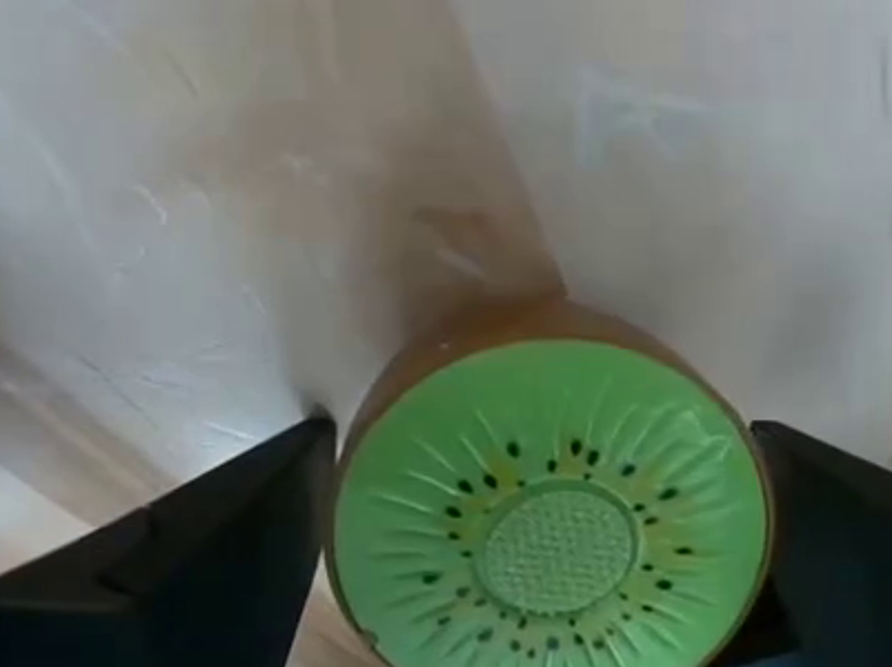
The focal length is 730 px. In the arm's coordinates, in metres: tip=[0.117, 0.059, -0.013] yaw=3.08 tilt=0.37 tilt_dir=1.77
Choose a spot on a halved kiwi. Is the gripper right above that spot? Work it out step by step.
Halved kiwi: pixel (552, 512)
Spot straight below the gripper: (544, 451)
Offset right in the image ≈ -0.005 m
Offset up in the image ≈ 0.022 m, after correcting for the viewing angle (in raw pixels, the point is below the landing spot)
Image right, in the arm's axes = (cos(yaw), sin(yaw)) = (cos(3.08), sin(3.08)) = (-0.998, 0.062)
Image up, in the arm's axes = (-sin(yaw), cos(yaw)) = (-0.062, -0.998)
Move = offset right × image right + offset up × image up = -0.005 × (-0.998, 0.062) + 0.022 × (-0.062, -0.998) = (0.004, -0.022) m
Target = tip + move = (0.117, 0.059) + (0.004, -0.022) = (0.121, 0.037) m
Distance to move = √(0.004² + (-0.022)²) = 0.022 m
Lined up (within 0.02 m)? 0.022 ≥ 0.02, so no
